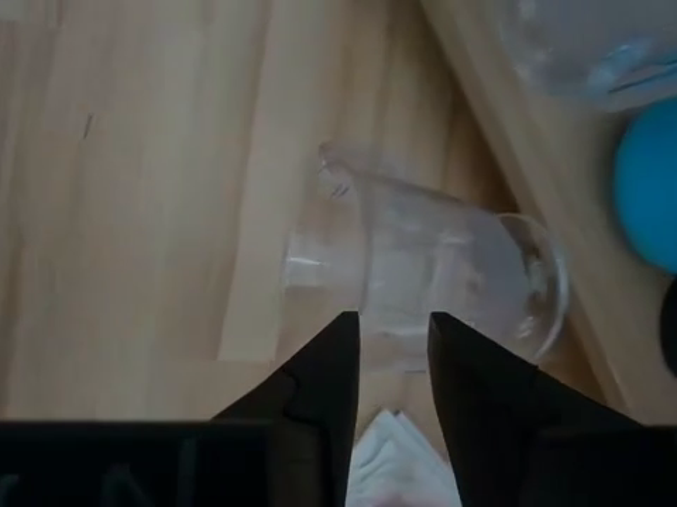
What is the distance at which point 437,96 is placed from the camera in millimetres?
206

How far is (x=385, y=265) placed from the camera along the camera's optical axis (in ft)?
0.631

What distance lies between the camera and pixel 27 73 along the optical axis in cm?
14.5

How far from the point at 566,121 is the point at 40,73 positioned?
7.39 inches

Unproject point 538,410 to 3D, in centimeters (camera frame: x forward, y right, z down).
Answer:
(6.0, 2.7, 2.1)

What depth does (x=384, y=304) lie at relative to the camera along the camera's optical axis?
0.624 ft

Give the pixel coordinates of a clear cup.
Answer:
(422,275)

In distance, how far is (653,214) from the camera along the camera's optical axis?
174 millimetres

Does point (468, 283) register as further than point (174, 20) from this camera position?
Yes

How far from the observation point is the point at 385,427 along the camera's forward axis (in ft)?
0.624

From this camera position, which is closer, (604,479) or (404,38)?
(604,479)

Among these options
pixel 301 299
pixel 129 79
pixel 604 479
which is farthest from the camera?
pixel 301 299

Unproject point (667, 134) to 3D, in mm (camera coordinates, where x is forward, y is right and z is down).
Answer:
(167, 126, -46)

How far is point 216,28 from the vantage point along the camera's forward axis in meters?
0.167

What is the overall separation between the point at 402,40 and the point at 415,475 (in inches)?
7.45

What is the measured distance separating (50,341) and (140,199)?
5.3 centimetres

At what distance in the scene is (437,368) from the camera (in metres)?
0.095

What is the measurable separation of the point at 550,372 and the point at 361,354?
0.118m
